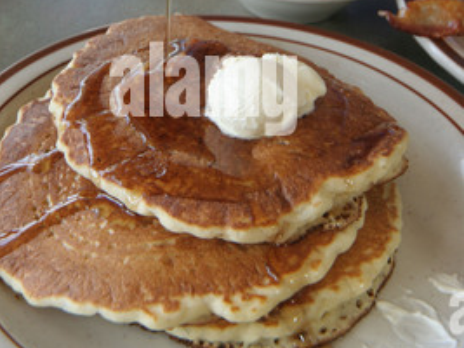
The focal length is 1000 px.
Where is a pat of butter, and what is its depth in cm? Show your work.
Location: (261, 94)
Edge pixels: (205, 107), (324, 84)
Span in pixels = √((324 - 205)² + (107 - 84)²) = 121 px
Physical span ≈ 5.1 cm
Depth = focal length × physical span / span in pixels = 1000 × 5.1 / 121 = 42.1 cm
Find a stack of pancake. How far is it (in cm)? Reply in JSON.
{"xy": [193, 207], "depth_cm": 39.1}
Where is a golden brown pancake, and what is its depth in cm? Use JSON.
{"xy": [129, 247], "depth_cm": 39.4}
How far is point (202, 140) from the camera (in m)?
0.417
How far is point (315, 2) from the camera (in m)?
0.543
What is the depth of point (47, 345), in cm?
38.3
